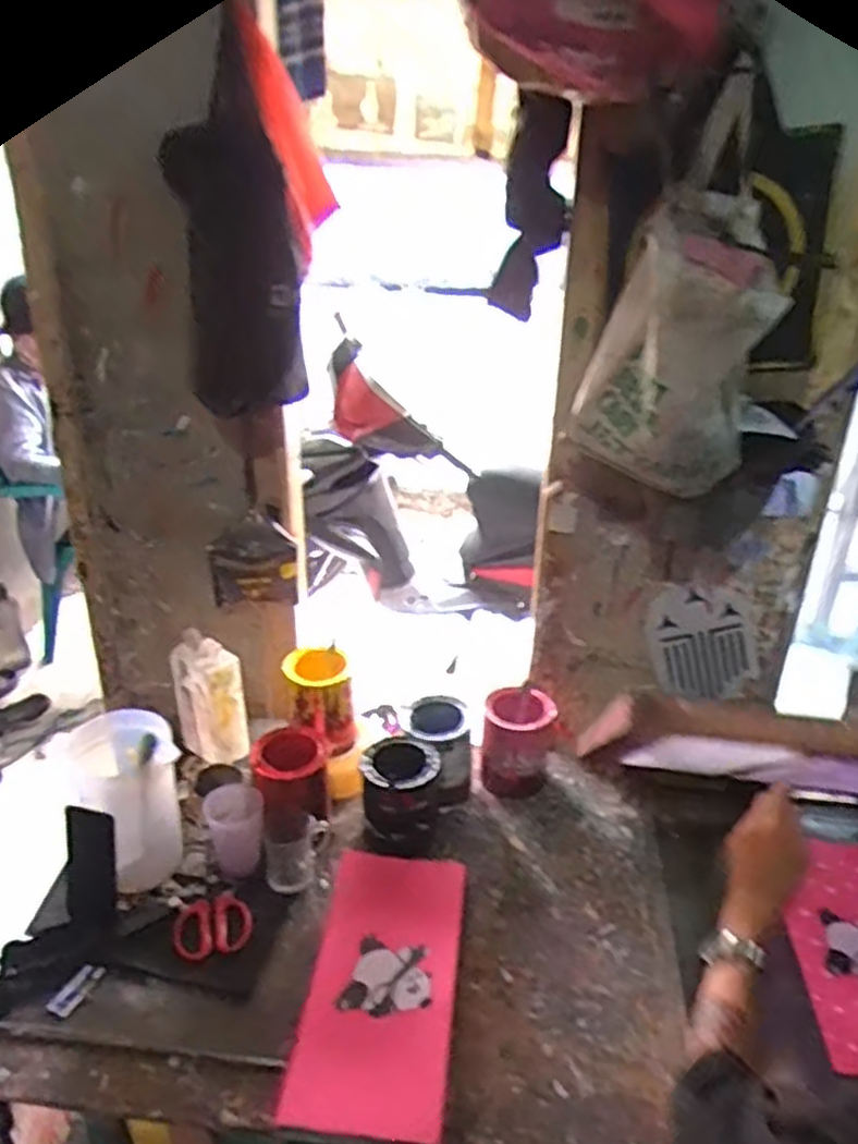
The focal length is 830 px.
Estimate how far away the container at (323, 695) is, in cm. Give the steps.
Edge pixels: (319, 647), (331, 757)
True size ≈ 17.4 cm
Size in pixels = √((331 - 319)² + (757 - 647)²) = 111 px
Distance = focal length × true size / size in pixels = 830 × 17.4 / 111 = 130.1 cm
